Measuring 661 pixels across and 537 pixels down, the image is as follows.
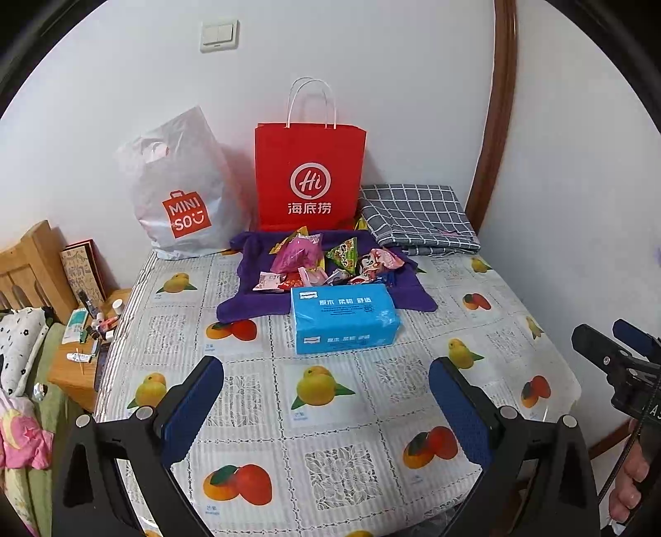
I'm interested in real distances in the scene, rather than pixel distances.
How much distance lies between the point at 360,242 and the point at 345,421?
1.359 feet

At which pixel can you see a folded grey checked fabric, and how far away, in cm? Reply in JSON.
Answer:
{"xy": [417, 217], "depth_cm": 63.9}

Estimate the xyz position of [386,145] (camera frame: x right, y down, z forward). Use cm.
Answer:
(16.5, -38.3, 59.5)

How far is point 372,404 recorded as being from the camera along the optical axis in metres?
0.314

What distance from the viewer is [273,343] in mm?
380

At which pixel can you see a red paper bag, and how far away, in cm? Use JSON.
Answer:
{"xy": [310, 174], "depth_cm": 49.0}

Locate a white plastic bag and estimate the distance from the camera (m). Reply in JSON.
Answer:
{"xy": [182, 186], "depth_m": 0.404}

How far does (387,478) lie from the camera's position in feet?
0.768

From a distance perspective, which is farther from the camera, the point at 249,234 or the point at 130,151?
the point at 249,234

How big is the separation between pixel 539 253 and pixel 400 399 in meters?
0.613

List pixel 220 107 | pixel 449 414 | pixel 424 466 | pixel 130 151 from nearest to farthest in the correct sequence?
pixel 449 414, pixel 424 466, pixel 130 151, pixel 220 107

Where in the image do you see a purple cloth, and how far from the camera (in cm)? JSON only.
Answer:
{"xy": [407, 289], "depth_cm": 44.9}

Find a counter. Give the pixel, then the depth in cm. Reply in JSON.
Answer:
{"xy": [351, 417], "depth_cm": 29.7}

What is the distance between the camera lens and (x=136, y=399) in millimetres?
265

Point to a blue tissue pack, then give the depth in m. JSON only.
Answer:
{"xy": [345, 318], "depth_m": 0.353}

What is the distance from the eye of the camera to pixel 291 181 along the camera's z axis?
495 mm

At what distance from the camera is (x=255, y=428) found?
27.3cm

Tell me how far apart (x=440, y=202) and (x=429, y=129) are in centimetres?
22.3

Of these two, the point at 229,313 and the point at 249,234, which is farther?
the point at 249,234

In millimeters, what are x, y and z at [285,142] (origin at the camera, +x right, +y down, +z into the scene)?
(-79, -282, 435)

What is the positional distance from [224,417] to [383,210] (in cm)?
56.3

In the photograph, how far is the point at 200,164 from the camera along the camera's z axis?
38.8cm

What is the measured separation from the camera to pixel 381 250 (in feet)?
1.659
